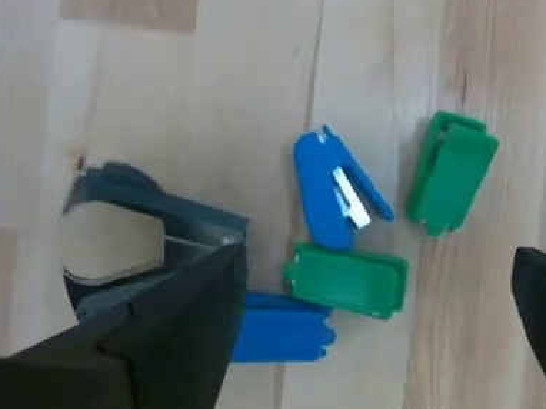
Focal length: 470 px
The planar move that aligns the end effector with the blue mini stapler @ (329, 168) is 0.5 inches to the left and 0.3 inches up.
